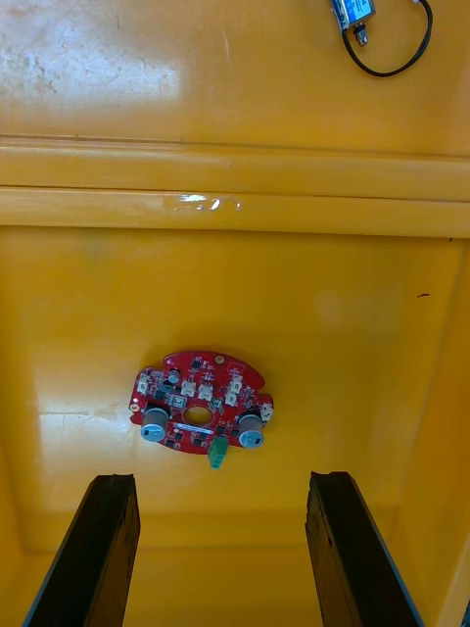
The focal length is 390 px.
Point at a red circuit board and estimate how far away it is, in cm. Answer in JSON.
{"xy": [227, 388], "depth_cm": 24.5}
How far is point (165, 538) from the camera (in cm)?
30.9
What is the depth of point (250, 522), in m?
0.307
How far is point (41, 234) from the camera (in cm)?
21.8
